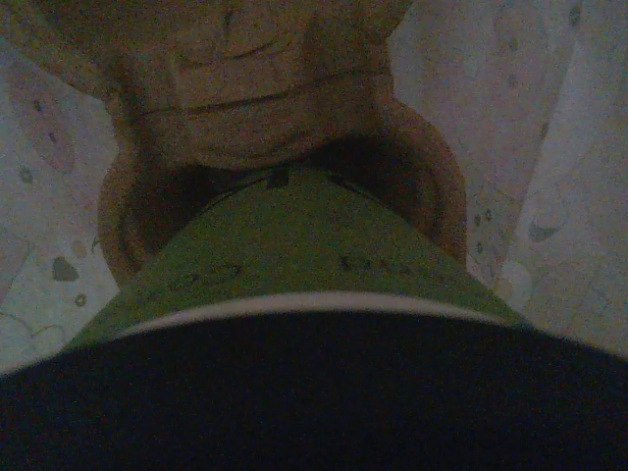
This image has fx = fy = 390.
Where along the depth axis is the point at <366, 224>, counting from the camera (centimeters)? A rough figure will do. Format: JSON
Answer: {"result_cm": 7}
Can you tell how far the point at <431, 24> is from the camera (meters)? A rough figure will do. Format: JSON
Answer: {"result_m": 0.12}
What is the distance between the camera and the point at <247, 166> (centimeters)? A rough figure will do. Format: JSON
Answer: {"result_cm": 10}
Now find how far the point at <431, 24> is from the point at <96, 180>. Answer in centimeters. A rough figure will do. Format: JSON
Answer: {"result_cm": 13}
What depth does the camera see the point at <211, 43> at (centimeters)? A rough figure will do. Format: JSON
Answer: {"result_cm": 9}
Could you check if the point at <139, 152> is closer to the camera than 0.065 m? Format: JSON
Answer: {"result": false}
